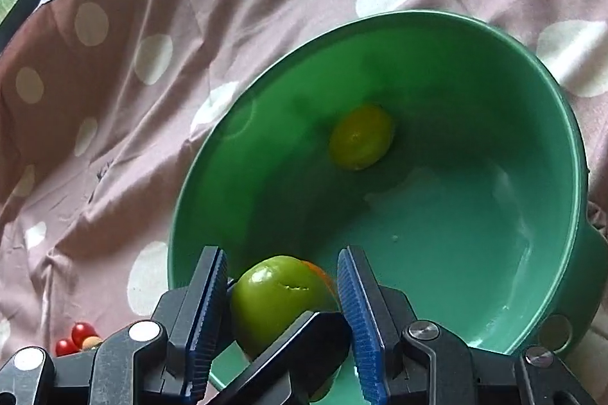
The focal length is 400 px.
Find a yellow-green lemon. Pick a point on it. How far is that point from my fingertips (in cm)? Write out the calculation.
Where the fingertips would meet: pixel (285, 264), depth: about 12.9 cm
Yellow-green lemon: pixel (361, 138), depth: about 23.4 cm
Ahead = object depth - fingertip depth = 23.4 - 12.9 = 10.5 cm
Right of the fingertips: about 4.6 cm
Down from the fingertips: about -4.7 cm
Straight-line distance = sqrt(ahead^2 + right^2 + down^2) = sqrt(10.5^2 + 4.6^2 + (-4.7)^2) = 12.4 cm
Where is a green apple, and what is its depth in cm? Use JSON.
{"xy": [275, 303], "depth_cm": 10.6}
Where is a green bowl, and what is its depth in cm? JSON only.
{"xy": [476, 74], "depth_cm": 18.2}
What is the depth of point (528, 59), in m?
0.133
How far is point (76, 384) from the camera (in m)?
0.062
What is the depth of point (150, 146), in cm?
41.9
